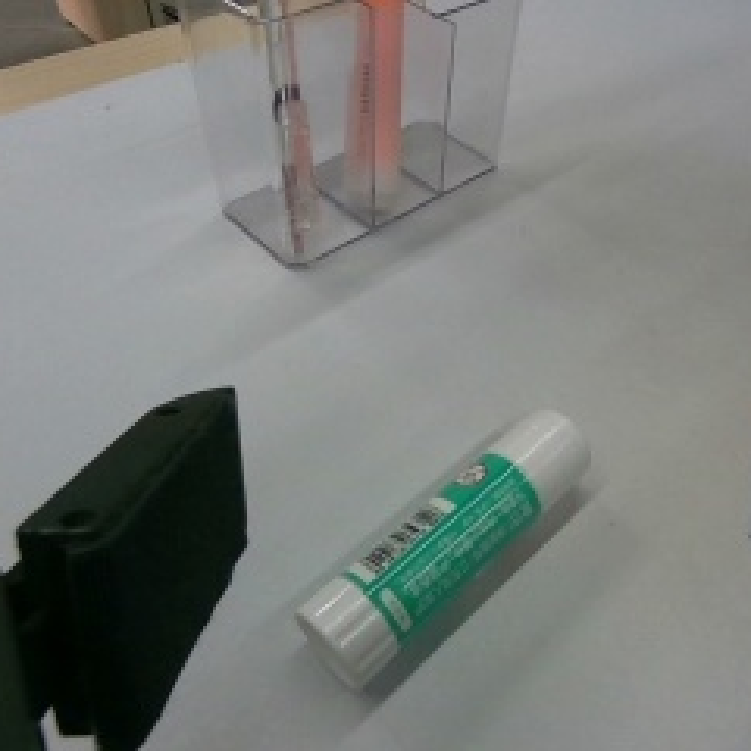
The green label is approximately 2.2 cm in width.
The actual length of the green label is close to 5.4 cm.
